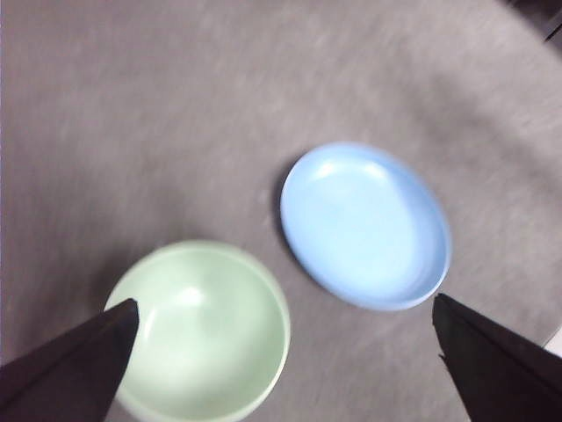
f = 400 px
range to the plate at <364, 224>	17.8 inches
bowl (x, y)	<200, 329>
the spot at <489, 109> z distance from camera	26.0 inches
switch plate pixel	no switch plate in this image
